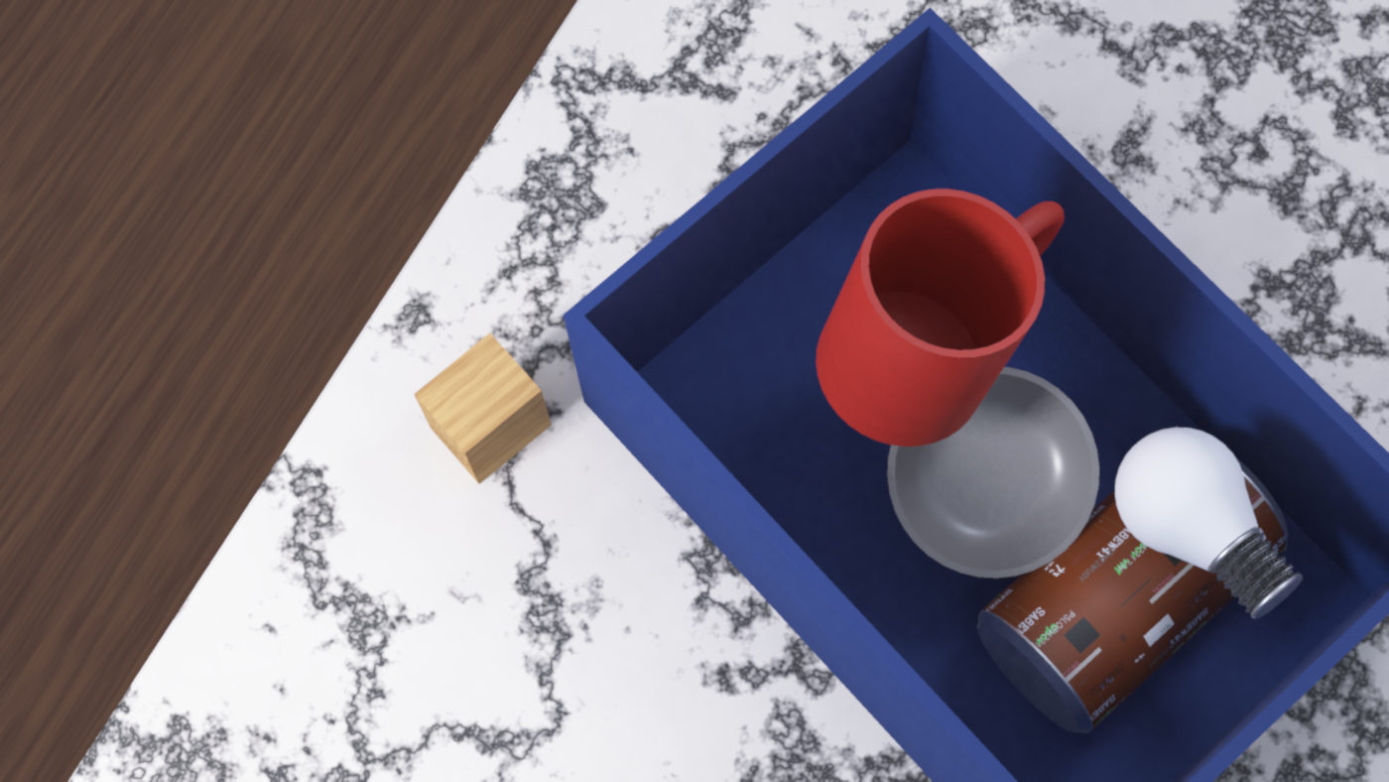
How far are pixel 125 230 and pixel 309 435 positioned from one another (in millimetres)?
830

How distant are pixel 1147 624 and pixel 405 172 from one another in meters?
1.004

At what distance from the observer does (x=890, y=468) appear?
3.030 ft

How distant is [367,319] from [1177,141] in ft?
2.812

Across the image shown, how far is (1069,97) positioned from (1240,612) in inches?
9.90

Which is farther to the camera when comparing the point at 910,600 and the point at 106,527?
the point at 106,527

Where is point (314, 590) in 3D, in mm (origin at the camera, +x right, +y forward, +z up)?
(-167, 981, -87)

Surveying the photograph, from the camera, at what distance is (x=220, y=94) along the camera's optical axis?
1803mm

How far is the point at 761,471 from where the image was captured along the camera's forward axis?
989 mm

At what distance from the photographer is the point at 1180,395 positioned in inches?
38.66

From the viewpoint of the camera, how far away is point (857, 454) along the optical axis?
99.0 centimetres

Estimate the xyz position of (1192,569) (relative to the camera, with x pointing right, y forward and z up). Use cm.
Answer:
(20.1, 90.7, -7.2)

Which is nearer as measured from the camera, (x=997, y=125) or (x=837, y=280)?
(x=997, y=125)

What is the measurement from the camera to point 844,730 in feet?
3.141

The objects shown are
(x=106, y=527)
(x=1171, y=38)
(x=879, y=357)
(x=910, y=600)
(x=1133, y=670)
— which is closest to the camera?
(x=879, y=357)

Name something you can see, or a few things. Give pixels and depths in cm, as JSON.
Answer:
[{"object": "block", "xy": [484, 408], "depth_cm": 94.9}, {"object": "can", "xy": [1105, 614], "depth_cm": 90.0}]

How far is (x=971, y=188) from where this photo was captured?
1012mm

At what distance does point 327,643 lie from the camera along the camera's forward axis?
0.974 meters
